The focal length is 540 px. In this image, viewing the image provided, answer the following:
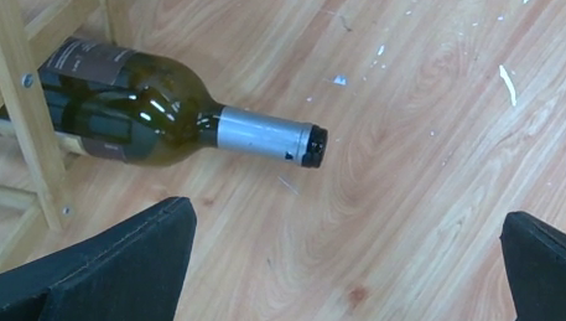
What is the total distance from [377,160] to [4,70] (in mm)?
262

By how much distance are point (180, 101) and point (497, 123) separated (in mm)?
247

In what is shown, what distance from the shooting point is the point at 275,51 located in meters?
0.438

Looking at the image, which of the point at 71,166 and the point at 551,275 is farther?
the point at 71,166

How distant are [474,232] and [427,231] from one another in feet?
0.124

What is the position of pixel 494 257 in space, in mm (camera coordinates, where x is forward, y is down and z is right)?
(413, 78, 170)

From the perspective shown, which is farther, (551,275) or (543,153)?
(543,153)

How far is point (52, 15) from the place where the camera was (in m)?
0.320

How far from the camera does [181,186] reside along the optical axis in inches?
17.57

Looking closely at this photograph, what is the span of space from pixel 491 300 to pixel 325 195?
15.8 cm

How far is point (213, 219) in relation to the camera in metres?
0.443

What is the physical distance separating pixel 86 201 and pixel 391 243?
250 millimetres

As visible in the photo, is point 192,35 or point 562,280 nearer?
point 562,280

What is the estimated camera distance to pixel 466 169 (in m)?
0.417

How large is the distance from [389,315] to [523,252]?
31.7cm

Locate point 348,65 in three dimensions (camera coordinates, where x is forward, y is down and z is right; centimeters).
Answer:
(43.0, -7.7, 5.4)

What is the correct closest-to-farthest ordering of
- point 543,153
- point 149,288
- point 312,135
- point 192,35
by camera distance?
point 149,288, point 312,135, point 543,153, point 192,35

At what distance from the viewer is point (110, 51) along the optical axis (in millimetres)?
348

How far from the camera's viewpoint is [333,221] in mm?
430

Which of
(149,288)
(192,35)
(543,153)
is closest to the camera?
(149,288)

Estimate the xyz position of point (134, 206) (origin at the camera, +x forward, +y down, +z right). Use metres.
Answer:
(0.451, 0.037, -0.118)

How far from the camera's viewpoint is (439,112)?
0.420 meters

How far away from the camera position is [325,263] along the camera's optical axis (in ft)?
1.413
